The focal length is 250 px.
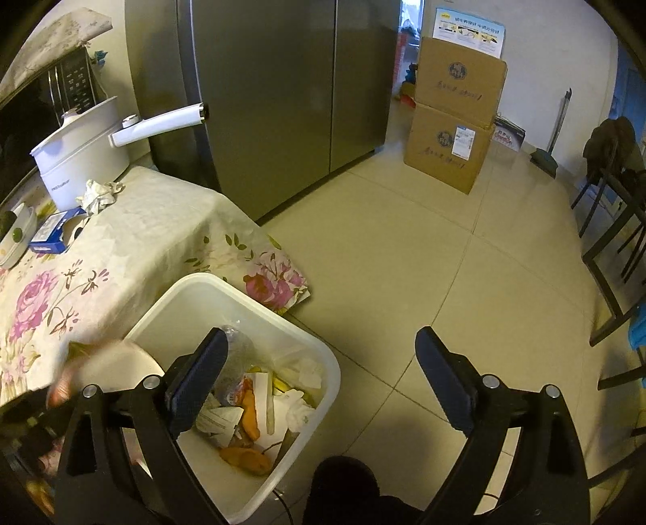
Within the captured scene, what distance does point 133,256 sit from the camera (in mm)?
228

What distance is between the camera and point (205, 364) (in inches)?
3.22

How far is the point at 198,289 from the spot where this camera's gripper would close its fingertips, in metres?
0.21

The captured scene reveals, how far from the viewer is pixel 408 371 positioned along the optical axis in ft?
1.48

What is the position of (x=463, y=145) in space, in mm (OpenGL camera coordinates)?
(539, 454, -766)

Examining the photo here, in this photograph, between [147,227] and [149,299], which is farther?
[147,227]

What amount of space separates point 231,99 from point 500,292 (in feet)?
2.70

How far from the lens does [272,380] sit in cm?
39.9

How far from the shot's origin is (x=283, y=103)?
498 mm

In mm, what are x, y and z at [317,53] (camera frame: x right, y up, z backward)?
(-14, 537, -466)

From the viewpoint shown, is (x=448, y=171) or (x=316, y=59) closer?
(x=316, y=59)

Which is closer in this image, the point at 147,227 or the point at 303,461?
the point at 147,227

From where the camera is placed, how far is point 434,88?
69.3 cm

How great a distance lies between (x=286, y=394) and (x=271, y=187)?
1.650ft

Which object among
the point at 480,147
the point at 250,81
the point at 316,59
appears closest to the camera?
the point at 250,81

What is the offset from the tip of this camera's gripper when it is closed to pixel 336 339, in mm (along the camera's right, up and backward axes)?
(28, -120, -369)

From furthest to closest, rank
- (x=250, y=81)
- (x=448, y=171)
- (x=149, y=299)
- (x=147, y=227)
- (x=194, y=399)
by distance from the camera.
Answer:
(x=448, y=171) > (x=250, y=81) > (x=147, y=227) > (x=149, y=299) > (x=194, y=399)

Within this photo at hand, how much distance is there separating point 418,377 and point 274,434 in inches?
11.80

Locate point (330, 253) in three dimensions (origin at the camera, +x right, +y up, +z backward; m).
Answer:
(0.021, 0.028, -0.650)

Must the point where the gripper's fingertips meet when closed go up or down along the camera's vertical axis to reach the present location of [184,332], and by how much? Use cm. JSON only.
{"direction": "down", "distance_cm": 5.6}

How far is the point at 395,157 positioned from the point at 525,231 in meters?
0.67

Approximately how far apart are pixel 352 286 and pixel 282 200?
322mm

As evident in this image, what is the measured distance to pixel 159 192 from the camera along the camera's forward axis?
0.31 metres

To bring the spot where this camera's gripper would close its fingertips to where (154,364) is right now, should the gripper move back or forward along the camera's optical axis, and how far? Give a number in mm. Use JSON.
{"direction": "forward", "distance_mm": 76}

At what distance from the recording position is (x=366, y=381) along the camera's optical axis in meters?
0.44

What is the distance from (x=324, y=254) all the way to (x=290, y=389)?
1.157 feet

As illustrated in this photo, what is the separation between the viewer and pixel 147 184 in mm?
335
